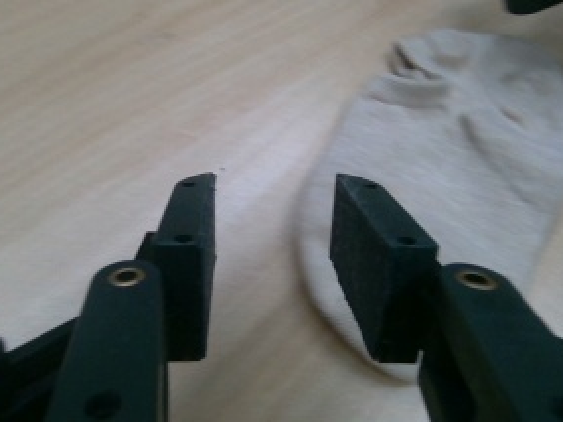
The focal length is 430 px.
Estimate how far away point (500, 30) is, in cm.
23.3
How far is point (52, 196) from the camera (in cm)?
15.9
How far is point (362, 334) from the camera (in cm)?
8.5
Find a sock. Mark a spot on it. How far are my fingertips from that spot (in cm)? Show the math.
Where the fingertips would meet: at (269, 214), depth ~ 11.4 cm
Sock: at (453, 133), depth ~ 17.9 cm
Ahead = object depth - fingertip depth = 17.9 - 11.4 = 6.5 cm
Right of the fingertips ~ 8.3 cm
Down from the fingertips ~ -3.0 cm
Distance = sqrt(ahead**2 + right**2 + down**2) = sqrt(6.5**2 + 8.3**2 + (-3.0)**2) = 11.0 cm
